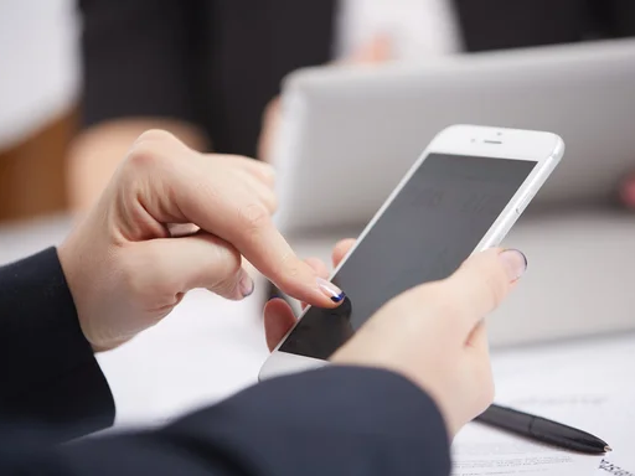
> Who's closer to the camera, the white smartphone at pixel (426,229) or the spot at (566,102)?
The white smartphone at pixel (426,229)
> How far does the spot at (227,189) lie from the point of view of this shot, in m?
0.400 m
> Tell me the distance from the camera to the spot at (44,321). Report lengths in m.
0.414 m
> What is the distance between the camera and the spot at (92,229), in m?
0.417 m
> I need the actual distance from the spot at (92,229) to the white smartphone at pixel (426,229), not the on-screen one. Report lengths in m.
0.127 m
